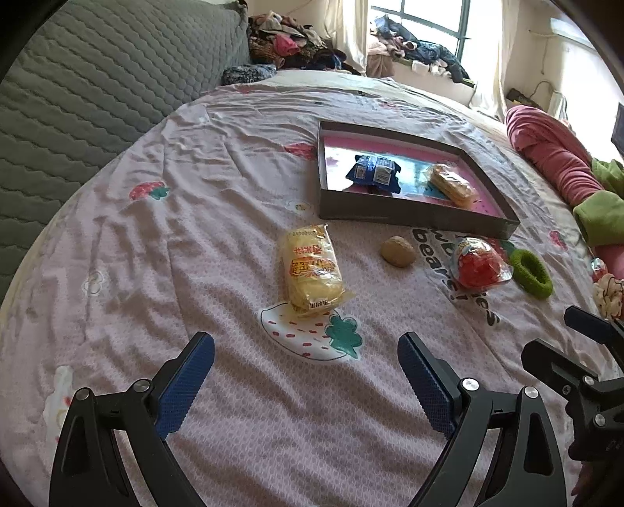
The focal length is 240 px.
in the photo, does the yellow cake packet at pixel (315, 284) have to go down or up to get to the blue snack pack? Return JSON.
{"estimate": "up"}

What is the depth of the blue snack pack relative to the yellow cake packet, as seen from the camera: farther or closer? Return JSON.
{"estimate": "farther"}

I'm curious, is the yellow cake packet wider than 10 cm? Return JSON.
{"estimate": false}

